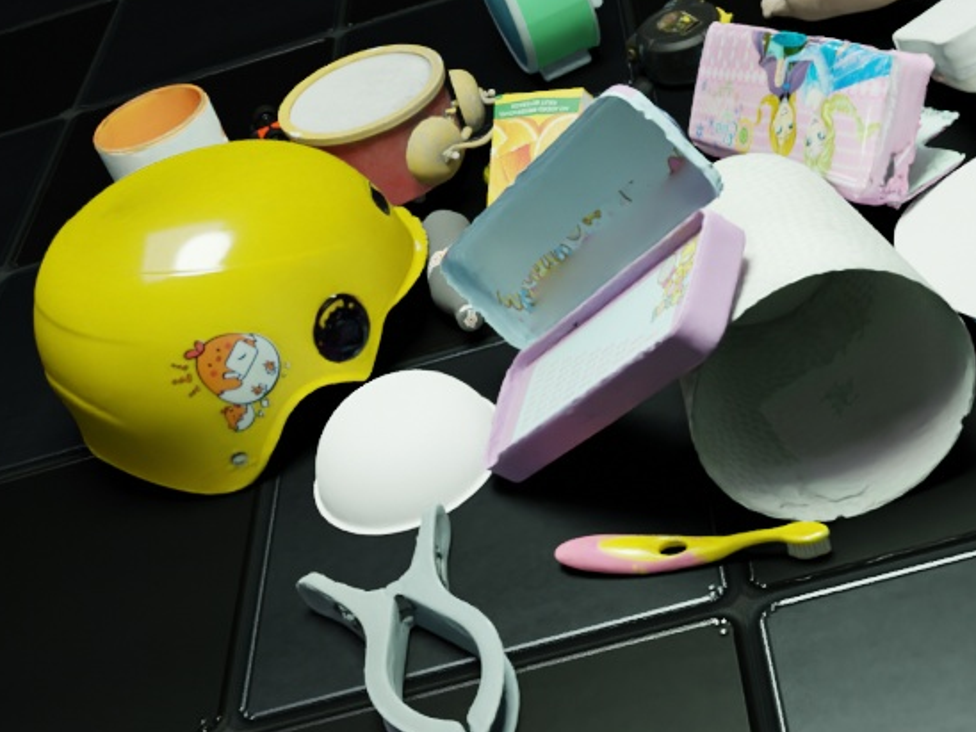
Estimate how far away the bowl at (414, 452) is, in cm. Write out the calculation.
Edges: (314, 460), (489, 460)
Actual span across the view ~ 9.4 cm
Span in the image = 489 - 314 = 175 px
Focal length ~ 1630 px
Depth = focal length * actual span / span in the image = 1630 * 9.4 / 175 = 87.6 cm
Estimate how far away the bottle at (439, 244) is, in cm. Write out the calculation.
Edges: (445, 209), (462, 330)
Actual span across the view ~ 7.5 cm
Span in the image = sqrt((462 - 445)**2 + (330 - 209)**2) = 122 px
Depth = focal length * actual span / span in the image = 1630 * 7.5 / 122 = 100.2 cm
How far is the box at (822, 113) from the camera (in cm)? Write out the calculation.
Edges: (690, 107), (958, 158)
Actual span across the view ~ 16.0 cm
Span in the image = sqrt((958 - 690)**2 + (158 - 107)**2) = 273 px
Depth = focal length * actual span / span in the image = 1630 * 16.0 / 273 = 95.5 cm
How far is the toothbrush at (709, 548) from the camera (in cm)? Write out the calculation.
Edges: (555, 558), (831, 541)
Actual span across the view ~ 13.0 cm
Span in the image = sqrt((831 - 555)**2 + (558 - 541)**2) = 277 px
Depth = focal length * actual span / span in the image = 1630 * 13.0 / 277 = 76.5 cm
